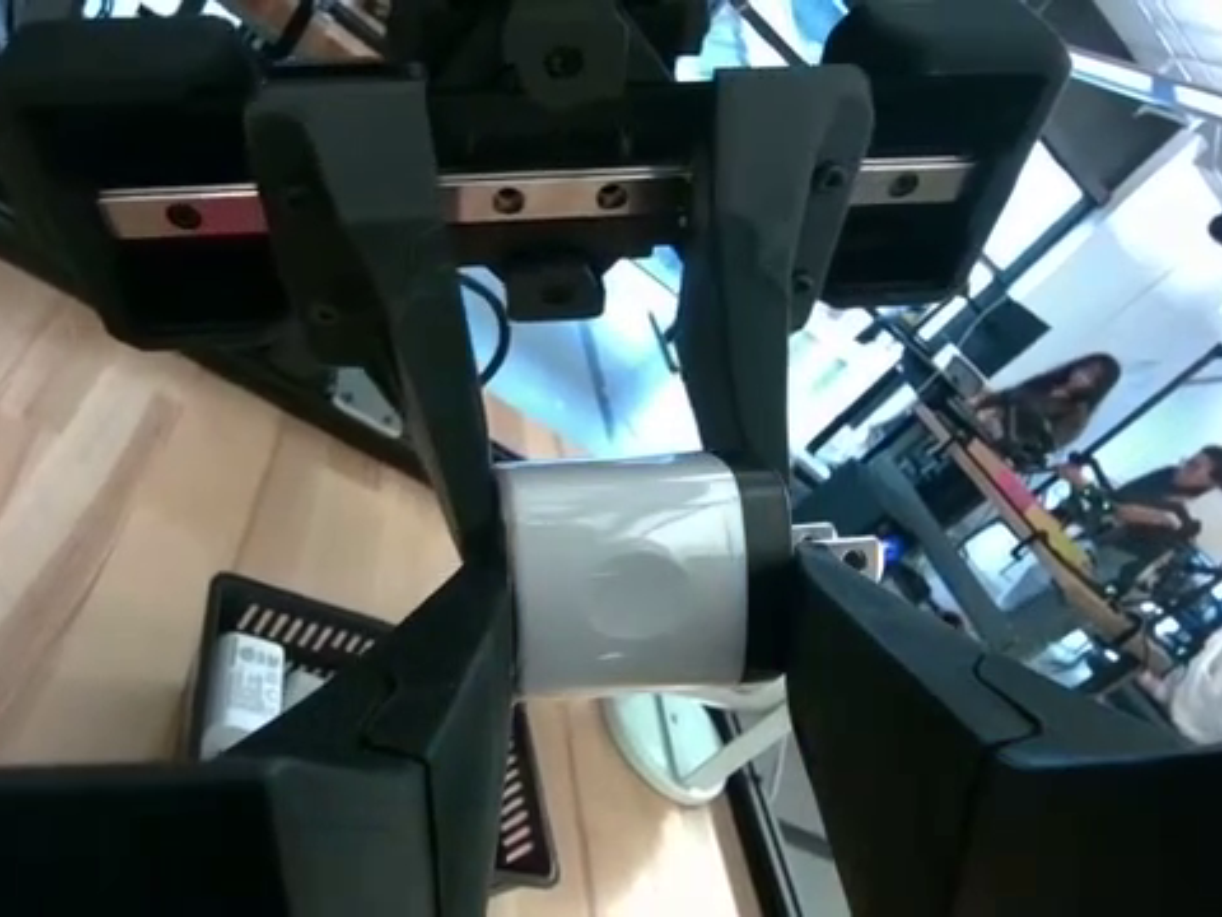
I need the white cylinder at the black tray located at 324,635. Do I move it left or right in the picture? left
Is the width of the white cylinder under 51 millimetres? (Y/N) Y
In this wrist-camera image, is the white cylinder farther from the camera than the black tray located at 324,635 or closer to it? closer
